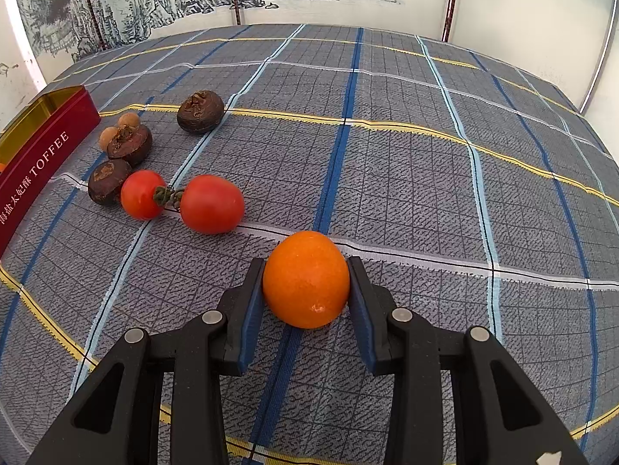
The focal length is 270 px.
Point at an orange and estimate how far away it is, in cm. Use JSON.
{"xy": [305, 278], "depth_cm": 9.4}
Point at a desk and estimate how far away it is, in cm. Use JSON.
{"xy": [437, 172], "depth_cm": 17.0}
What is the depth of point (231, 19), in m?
0.543
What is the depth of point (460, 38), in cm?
43.9
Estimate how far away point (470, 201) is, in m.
0.153
